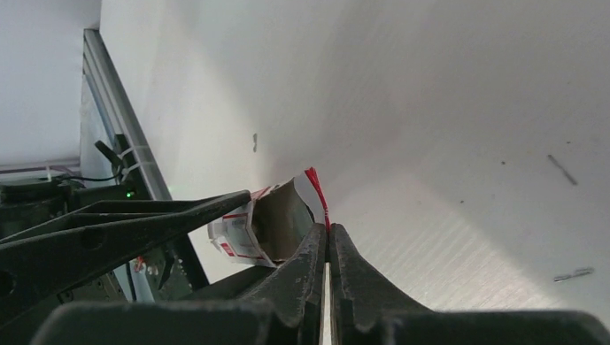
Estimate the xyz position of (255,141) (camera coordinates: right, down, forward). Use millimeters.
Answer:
(-33, -21, 260)

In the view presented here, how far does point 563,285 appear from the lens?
4.63 inches

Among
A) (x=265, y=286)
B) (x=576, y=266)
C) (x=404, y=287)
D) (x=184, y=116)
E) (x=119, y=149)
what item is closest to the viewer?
(x=265, y=286)

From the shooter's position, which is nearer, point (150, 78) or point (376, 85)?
point (376, 85)

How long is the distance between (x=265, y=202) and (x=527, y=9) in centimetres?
13.2

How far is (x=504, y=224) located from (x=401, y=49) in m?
0.082

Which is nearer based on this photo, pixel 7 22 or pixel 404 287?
pixel 404 287

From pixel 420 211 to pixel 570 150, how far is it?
6.2 cm

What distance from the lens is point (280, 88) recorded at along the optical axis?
0.231 m

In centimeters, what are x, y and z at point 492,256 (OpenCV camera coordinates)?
(7.0, 3.1, 13.6)

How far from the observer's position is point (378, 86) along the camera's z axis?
0.171m

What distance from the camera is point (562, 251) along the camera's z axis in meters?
0.117

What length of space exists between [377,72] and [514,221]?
0.282 ft

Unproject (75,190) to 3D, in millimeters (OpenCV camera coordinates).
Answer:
(-245, 20, 424)

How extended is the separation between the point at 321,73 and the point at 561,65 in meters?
0.114

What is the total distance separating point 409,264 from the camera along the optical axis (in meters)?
0.168

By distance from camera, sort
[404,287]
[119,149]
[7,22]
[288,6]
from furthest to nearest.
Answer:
[7,22] > [119,149] > [288,6] > [404,287]

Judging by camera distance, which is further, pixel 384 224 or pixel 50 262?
pixel 384 224

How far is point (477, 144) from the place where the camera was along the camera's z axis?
0.137 m

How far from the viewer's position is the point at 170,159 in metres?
0.389

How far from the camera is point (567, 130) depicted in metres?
0.113

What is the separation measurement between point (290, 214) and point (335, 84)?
0.070 m

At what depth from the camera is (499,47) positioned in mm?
127
